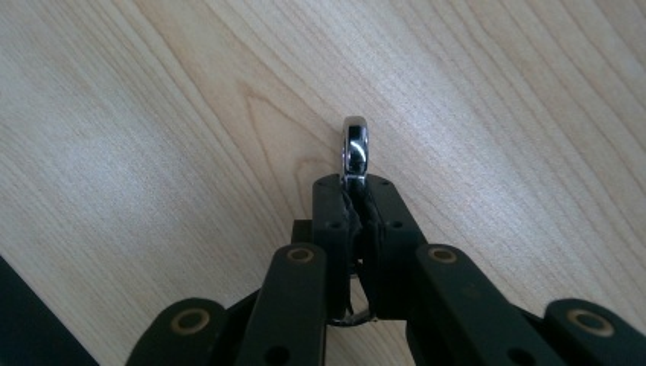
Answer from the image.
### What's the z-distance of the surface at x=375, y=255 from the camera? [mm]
80 millimetres.

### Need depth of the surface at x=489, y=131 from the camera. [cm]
11 centimetres.

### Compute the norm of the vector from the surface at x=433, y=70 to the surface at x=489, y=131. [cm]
3 centimetres.

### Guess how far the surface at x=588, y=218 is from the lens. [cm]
12 centimetres.

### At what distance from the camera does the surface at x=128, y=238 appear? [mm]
113 millimetres.

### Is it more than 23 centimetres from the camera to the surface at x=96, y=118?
No.

